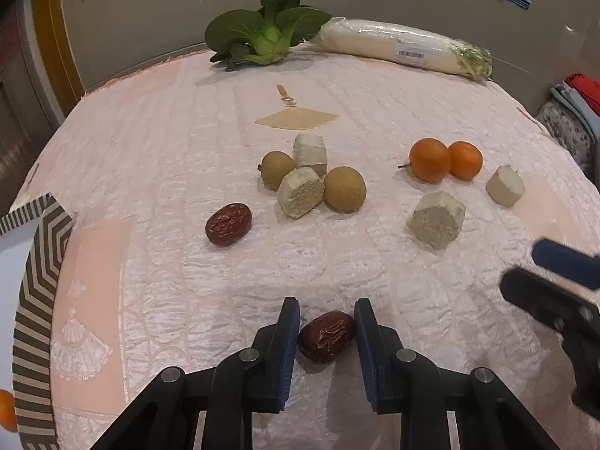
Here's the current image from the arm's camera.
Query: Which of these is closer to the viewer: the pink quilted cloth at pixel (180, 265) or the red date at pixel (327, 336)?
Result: The red date.
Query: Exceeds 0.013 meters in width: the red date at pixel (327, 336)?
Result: Yes.
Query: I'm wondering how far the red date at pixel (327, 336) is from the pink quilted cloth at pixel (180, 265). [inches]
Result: Approximately 3.7 inches.
